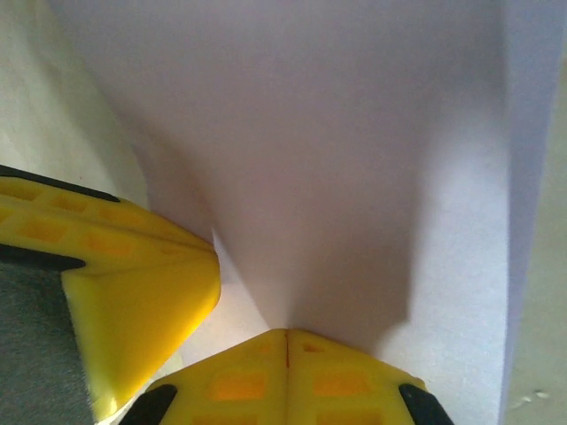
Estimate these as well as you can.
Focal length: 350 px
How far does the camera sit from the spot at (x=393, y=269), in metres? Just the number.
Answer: 0.070
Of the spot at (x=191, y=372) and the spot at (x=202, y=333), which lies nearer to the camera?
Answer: spot at (x=191, y=372)
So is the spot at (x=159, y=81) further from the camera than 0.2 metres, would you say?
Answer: no
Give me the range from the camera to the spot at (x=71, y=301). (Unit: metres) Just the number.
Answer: 0.062
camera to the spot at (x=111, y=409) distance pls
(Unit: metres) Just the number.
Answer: 0.071
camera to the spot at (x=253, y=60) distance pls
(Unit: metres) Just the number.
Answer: 0.073
